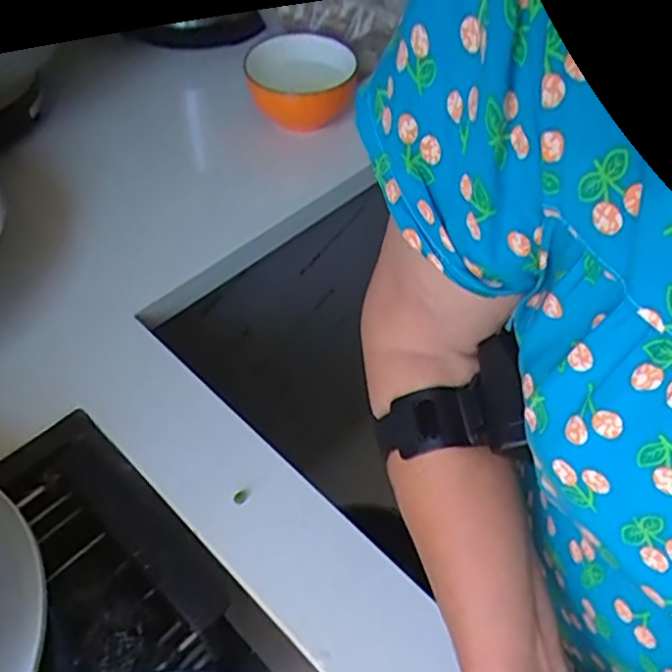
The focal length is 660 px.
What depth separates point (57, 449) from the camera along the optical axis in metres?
0.554

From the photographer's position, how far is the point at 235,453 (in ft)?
1.790

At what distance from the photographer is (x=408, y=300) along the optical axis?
1.241 feet

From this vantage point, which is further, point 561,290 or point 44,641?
point 44,641

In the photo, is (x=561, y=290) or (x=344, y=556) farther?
(x=344, y=556)

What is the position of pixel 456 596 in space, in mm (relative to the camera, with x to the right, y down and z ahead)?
(65, 140, 354)

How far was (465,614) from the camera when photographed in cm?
35.0

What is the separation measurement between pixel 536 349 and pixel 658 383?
0.063 meters

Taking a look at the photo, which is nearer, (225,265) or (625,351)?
(625,351)

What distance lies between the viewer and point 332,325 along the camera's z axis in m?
1.024

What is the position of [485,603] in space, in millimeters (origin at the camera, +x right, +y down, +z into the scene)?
(79, 141, 347)

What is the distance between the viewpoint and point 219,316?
78.4 cm

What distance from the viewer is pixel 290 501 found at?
531 millimetres

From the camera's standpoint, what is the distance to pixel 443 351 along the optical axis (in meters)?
0.378

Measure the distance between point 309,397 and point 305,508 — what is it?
568 millimetres

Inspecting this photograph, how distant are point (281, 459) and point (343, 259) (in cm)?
43.9

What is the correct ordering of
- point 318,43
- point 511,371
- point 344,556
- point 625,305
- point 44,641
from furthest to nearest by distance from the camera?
point 318,43, point 344,556, point 44,641, point 511,371, point 625,305

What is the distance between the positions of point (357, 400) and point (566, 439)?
94.1 cm

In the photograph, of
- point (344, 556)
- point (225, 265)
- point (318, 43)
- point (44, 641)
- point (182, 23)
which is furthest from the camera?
point (182, 23)

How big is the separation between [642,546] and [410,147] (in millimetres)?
193

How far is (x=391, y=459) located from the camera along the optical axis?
1.271 feet

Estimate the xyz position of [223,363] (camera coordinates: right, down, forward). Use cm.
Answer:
(-14.8, 3.7, 86.9)

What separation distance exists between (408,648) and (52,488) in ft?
1.025
